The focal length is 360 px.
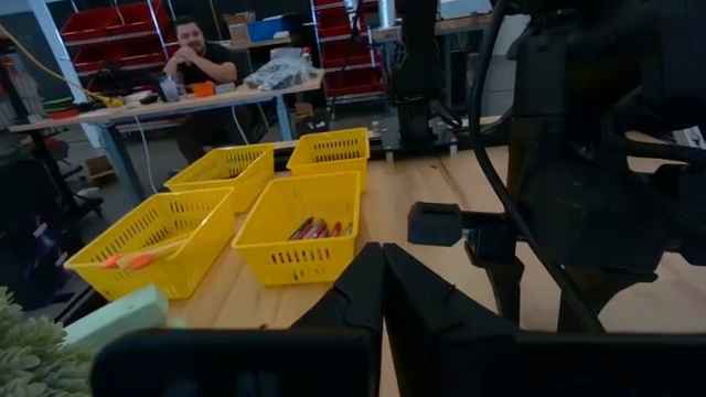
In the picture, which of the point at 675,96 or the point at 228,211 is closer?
the point at 675,96

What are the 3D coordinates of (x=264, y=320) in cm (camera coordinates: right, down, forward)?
(-7.9, 10.3, 30.9)

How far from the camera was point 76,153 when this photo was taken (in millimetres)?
3242

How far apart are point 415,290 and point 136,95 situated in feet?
8.62

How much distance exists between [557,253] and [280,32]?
3.79 m

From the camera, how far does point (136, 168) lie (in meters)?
2.75

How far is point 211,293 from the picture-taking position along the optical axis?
0.35 metres

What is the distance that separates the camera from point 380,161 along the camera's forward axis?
2.018 feet

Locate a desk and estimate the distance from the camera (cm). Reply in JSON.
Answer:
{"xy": [199, 104], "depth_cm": 196.3}

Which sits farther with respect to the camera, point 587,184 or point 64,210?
point 64,210

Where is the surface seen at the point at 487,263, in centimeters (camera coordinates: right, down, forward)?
(8.1, 3.8, 22.0)

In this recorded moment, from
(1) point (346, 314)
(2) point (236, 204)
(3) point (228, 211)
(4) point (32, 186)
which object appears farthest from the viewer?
(4) point (32, 186)

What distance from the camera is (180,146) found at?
2569 mm

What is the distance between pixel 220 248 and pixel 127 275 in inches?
4.01

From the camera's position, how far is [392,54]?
0.53 m

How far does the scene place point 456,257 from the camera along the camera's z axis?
0.35 metres

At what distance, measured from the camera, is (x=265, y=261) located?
1.061ft

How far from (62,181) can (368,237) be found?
2.65 metres
